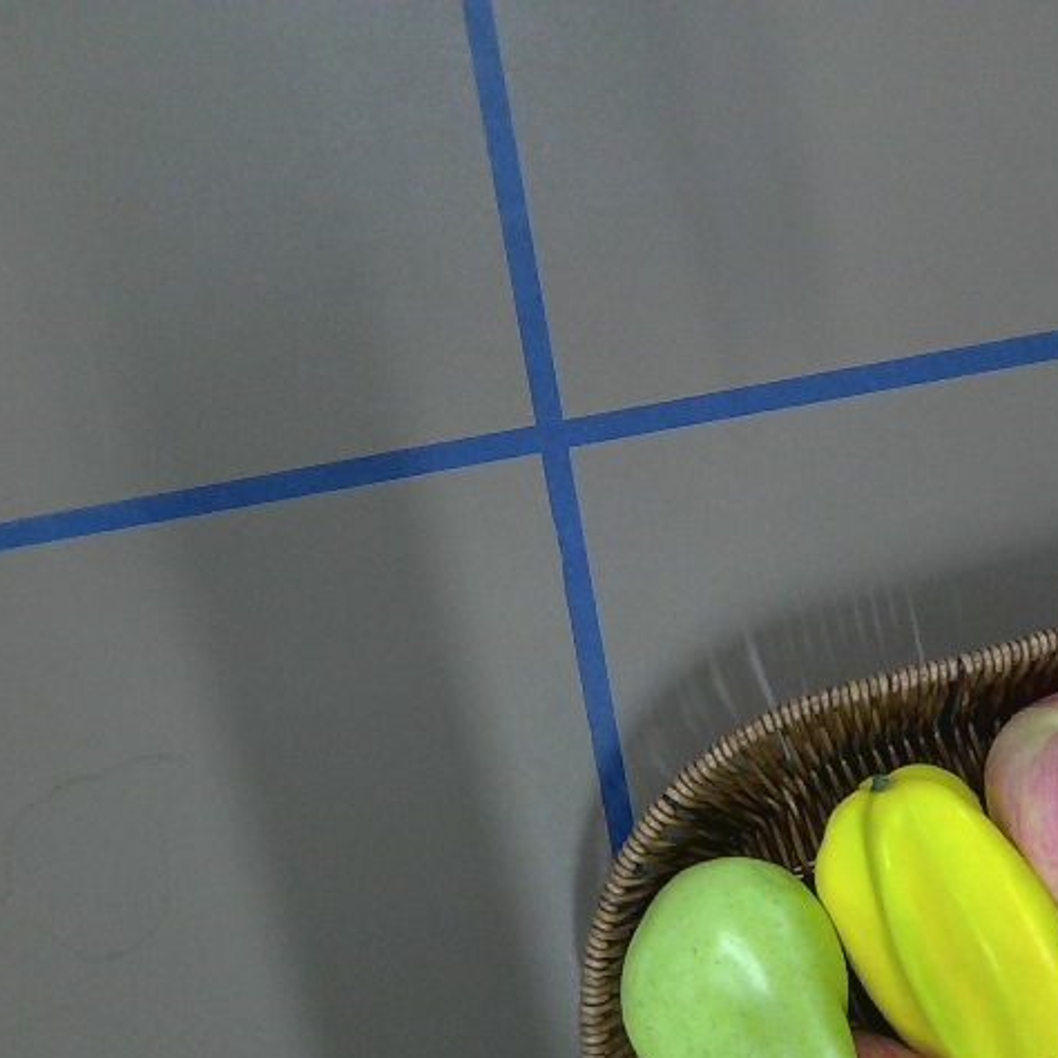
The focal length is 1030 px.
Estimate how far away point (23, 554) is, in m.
0.377
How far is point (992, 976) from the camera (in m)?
0.287
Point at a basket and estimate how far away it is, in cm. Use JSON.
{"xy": [757, 797], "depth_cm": 36.4}
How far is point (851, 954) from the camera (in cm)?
30.4
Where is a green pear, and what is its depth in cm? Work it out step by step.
Location: (733, 972)
Opposite edges: (623, 964), (844, 964)
Apparent size = 844 - 623 = 221 px
Actual size: about 6.7 cm
Distance = focal length * actual size / apparent size = 1030 * 6.7 / 221 = 31.2 cm
